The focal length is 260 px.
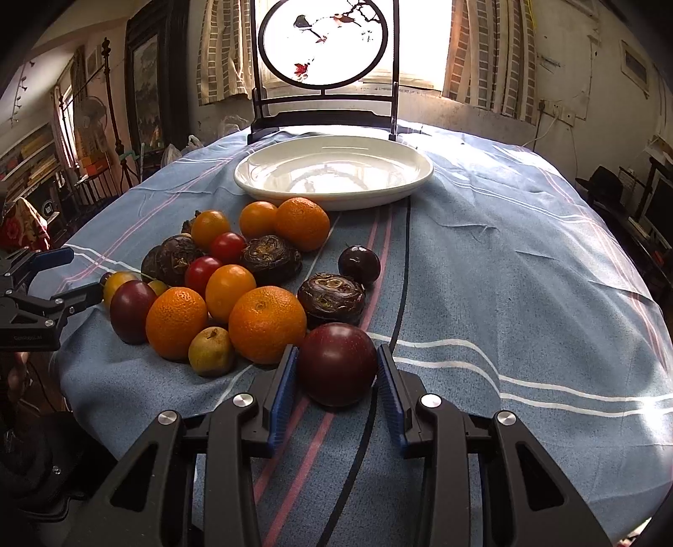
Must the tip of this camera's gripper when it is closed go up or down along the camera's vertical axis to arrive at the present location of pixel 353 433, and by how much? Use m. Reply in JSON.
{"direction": "down", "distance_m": 0.030}

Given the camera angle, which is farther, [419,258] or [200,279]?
[419,258]

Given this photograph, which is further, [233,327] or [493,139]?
[493,139]

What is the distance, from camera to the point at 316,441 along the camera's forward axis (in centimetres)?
9.9

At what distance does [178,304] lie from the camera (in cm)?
12.4

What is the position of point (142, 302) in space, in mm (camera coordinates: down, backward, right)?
(10, -129, -123)

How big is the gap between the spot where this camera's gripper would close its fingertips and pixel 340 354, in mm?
25

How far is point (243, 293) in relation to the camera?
5.87 inches

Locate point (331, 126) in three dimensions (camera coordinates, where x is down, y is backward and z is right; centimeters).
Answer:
(-43.6, -61.0, -1.8)

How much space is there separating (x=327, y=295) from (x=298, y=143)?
0.345m

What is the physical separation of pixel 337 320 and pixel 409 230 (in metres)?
0.123

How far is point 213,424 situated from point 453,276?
0.582 feet

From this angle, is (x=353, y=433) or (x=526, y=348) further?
(x=526, y=348)

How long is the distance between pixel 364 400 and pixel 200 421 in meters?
0.078

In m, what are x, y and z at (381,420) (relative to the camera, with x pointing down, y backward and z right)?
(0.063, -0.109, 0.020)

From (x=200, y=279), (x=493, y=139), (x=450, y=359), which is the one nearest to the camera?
(x=450, y=359)

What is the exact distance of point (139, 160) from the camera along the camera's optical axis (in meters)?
1.286

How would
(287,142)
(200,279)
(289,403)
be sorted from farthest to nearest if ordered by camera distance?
(287,142)
(200,279)
(289,403)

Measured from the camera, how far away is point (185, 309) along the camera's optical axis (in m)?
0.124

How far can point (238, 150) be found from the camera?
1.583 feet

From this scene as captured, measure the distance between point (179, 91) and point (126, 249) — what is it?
1598 mm

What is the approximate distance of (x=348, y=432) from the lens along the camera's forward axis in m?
0.104

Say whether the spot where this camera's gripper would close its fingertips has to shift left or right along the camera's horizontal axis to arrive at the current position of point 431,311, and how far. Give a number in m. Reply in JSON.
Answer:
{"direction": "right", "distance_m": 0.059}

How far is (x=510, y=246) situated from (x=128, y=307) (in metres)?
0.305

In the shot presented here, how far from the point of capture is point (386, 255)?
8.25 inches

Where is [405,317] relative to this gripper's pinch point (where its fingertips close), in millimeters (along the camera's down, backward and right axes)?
(-17, -31, 42)

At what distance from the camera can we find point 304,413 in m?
0.111
